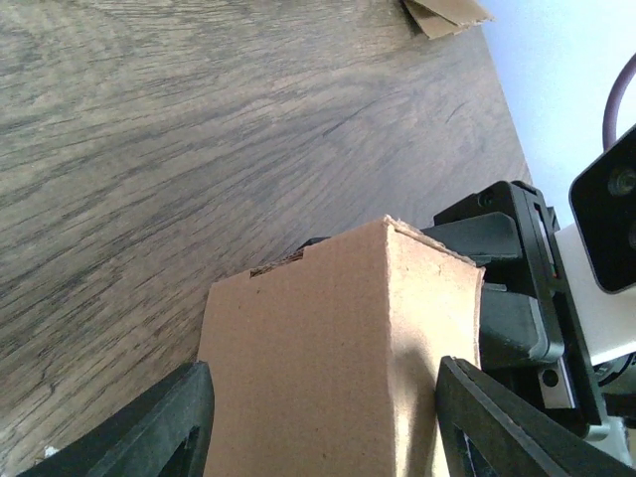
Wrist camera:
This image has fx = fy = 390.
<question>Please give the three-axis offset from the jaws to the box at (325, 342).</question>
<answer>0 millimetres to the right, 7 millimetres up and 7 millimetres forward to reach the box at (325, 342).</answer>
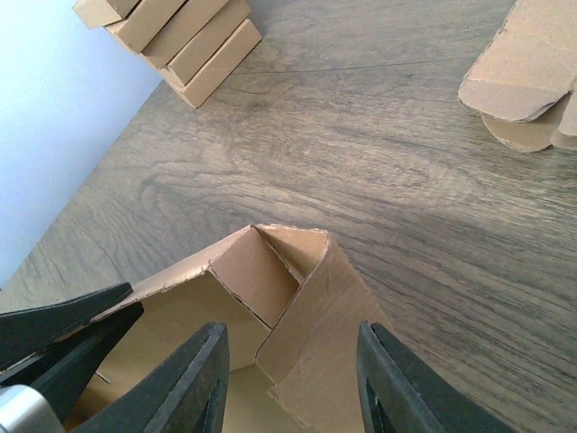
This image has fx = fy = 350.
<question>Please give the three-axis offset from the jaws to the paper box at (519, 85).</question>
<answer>138 millimetres to the right, 54 millimetres up and 155 millimetres forward to reach the paper box at (519, 85).</answer>
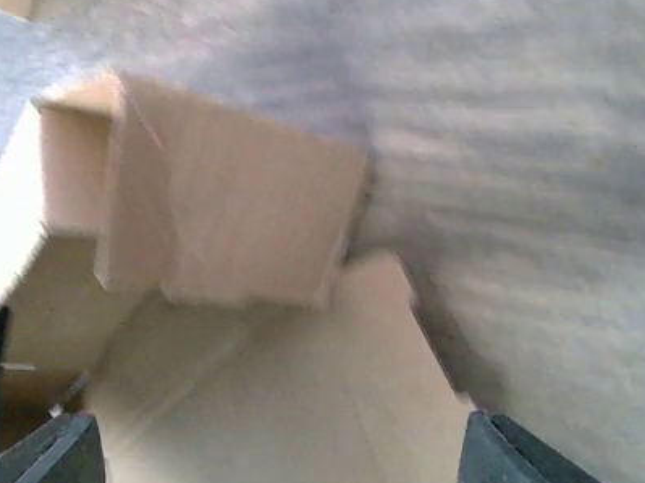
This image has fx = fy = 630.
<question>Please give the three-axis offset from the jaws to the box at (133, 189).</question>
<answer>37 millimetres to the left, 13 millimetres up and 73 millimetres forward to reach the box at (133, 189).</answer>
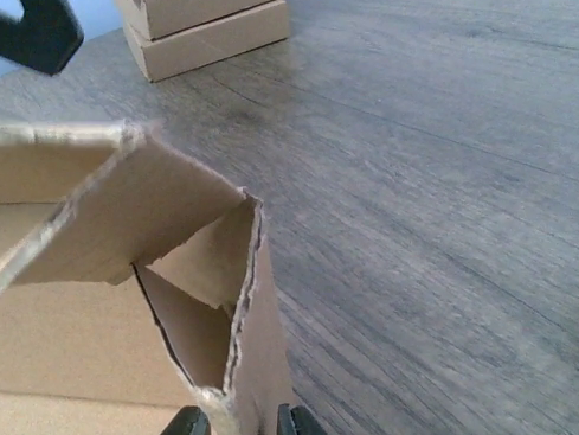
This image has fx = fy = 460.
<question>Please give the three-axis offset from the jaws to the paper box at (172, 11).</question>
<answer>58 millimetres to the left, 102 millimetres up and 357 millimetres forward to reach the paper box at (172, 11).</answer>
